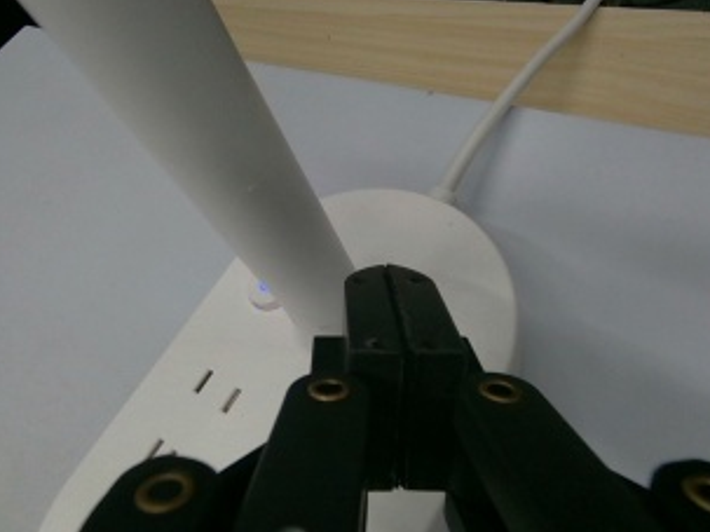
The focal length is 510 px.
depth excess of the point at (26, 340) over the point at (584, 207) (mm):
48
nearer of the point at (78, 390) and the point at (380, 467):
point at (380, 467)
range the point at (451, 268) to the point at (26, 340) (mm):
201
